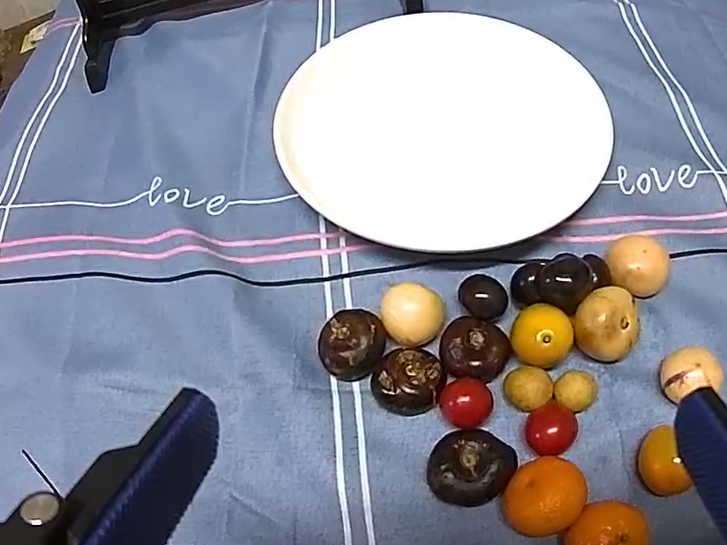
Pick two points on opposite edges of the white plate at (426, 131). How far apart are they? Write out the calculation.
Actual size: about 25.8 cm
Opposite edges: (273, 132), (612, 132)
Size in the image = 612 - 273 = 339 px
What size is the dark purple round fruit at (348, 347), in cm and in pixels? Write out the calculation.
Actual size: about 4.4 cm
Opposite edges: (334, 376), (367, 310)
Size in the image = sqrt((367 - 334)^2 + (376 - 310)^2) = 74 px
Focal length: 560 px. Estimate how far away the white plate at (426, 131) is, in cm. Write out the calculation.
Depth = focal length * actual size / size in the image = 560 * 25.8 / 339 = 42.6 cm
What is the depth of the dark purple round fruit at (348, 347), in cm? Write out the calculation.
Depth = focal length * actual size / size in the image = 560 * 4.4 / 74 = 33.3 cm
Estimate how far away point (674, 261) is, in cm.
38.1
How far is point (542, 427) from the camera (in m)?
0.292
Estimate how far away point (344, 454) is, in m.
0.302
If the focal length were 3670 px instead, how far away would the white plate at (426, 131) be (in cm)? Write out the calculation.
Depth = focal length * actual size / size in the image = 3670 * 25.8 / 339 = 279.3 cm
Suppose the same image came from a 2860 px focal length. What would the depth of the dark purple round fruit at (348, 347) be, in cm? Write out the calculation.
Depth = focal length * actual size / size in the image = 2860 * 4.4 / 74 = 170.1 cm
